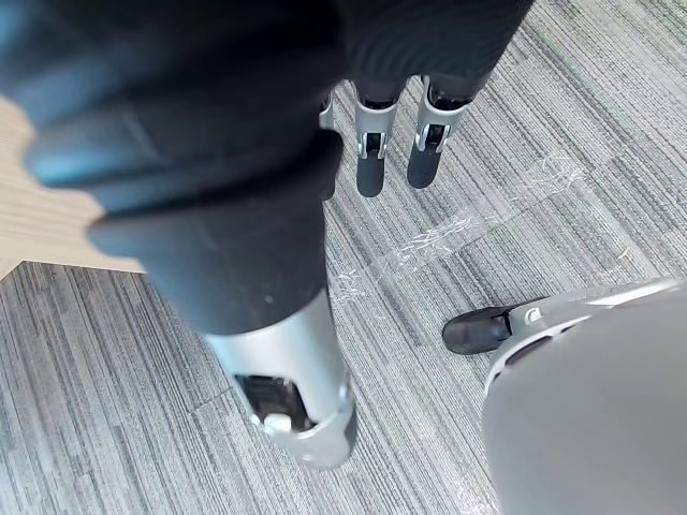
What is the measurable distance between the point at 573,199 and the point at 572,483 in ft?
1.762

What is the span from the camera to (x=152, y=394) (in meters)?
0.750

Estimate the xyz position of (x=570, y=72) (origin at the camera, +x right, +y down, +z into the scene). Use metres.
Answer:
(0.411, -0.343, 0.560)

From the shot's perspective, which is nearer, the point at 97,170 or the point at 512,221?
the point at 97,170

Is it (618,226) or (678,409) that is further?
(618,226)

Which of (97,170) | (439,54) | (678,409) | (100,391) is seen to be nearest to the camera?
(97,170)

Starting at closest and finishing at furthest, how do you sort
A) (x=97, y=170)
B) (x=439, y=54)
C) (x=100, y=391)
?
1. (x=97, y=170)
2. (x=439, y=54)
3. (x=100, y=391)

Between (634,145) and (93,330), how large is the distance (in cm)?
120.4

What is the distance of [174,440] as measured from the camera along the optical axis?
716mm

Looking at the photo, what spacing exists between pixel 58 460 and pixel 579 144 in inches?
53.16

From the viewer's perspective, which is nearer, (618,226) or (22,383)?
(618,226)

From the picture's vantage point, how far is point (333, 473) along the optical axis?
1.973 ft

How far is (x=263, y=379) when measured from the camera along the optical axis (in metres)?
0.066

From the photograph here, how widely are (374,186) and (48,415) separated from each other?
43.76 inches

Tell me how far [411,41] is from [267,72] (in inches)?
1.50

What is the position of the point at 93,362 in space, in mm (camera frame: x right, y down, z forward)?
(-608, 235, 824)

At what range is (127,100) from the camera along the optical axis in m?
0.039

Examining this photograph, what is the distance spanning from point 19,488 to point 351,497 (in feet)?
3.132

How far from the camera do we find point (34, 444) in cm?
86.3

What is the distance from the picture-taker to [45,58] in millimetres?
38

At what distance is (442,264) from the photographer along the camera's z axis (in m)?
0.584

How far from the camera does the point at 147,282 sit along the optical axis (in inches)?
31.40

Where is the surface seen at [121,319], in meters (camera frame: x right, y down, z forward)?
(-0.527, 0.124, 0.811)
